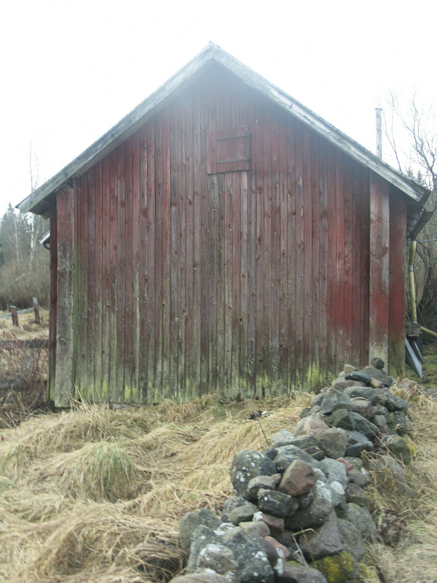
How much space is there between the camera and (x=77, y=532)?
2.98 m

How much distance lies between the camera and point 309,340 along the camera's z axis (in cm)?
630

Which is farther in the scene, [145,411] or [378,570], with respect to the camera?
[145,411]

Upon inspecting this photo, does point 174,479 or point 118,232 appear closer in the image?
point 174,479

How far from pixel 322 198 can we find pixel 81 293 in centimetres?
367

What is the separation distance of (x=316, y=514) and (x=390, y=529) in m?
0.85

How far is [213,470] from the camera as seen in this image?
4047 mm

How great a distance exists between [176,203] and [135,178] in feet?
2.43

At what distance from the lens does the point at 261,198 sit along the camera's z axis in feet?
21.3

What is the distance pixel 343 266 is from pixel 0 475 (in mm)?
4574

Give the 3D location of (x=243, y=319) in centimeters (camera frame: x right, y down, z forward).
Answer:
(33, 39, 655)

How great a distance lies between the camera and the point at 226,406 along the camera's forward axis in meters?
6.39

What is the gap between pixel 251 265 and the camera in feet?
21.5

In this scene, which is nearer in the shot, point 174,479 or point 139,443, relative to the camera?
point 174,479

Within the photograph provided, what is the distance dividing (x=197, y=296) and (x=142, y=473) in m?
2.78

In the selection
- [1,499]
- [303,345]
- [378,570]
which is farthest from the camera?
[303,345]

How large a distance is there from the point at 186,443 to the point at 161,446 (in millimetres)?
272

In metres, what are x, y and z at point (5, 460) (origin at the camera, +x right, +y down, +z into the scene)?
(-2.23, 1.77, 5.04)

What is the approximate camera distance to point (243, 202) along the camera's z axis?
6543mm

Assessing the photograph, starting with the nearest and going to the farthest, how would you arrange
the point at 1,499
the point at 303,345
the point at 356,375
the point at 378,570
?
the point at 378,570 → the point at 1,499 → the point at 356,375 → the point at 303,345

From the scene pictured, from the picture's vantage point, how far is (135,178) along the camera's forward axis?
273 inches

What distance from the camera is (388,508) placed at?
129 inches

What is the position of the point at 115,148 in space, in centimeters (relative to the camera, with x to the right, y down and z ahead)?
(-149, -207, 697)
